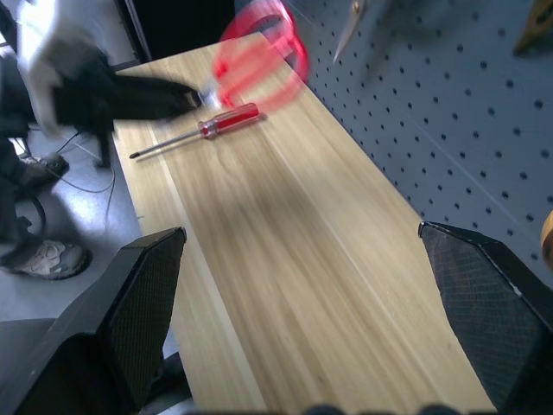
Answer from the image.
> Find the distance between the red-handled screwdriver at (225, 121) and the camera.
Around 46.6 centimeters
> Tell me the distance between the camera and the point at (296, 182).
Around 41.9 centimeters
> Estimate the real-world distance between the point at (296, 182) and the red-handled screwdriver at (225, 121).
Around 13.7 centimeters
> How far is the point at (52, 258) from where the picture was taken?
Around 110.1 centimeters
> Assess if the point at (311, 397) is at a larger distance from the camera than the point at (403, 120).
No
